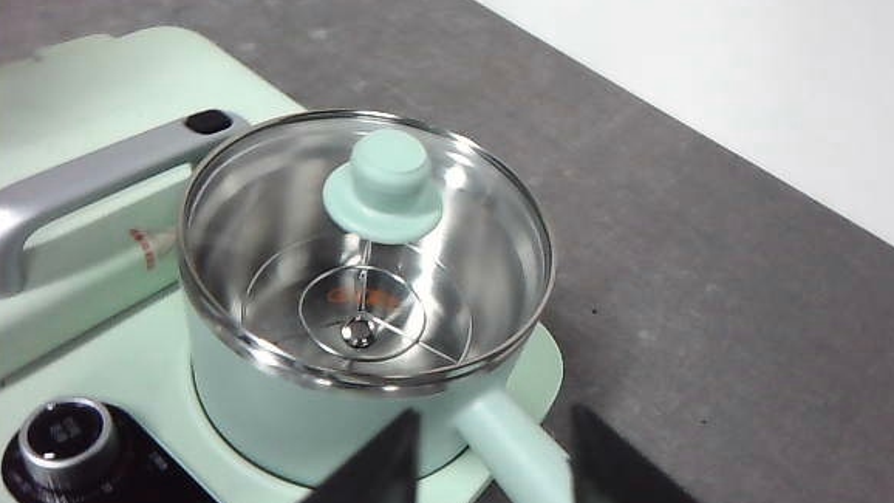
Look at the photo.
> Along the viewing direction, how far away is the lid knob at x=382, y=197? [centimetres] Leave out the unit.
27
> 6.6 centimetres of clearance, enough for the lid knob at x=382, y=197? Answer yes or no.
Yes
